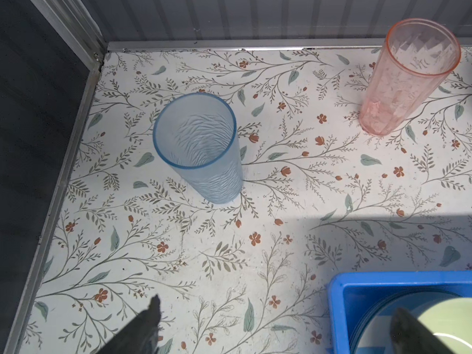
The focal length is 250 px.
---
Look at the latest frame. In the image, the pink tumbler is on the right.
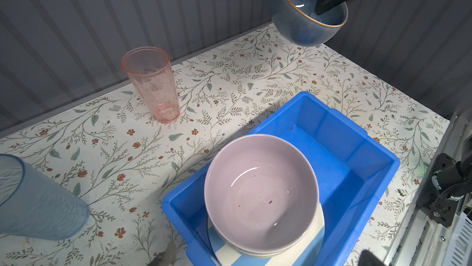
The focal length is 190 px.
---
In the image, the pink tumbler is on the left.
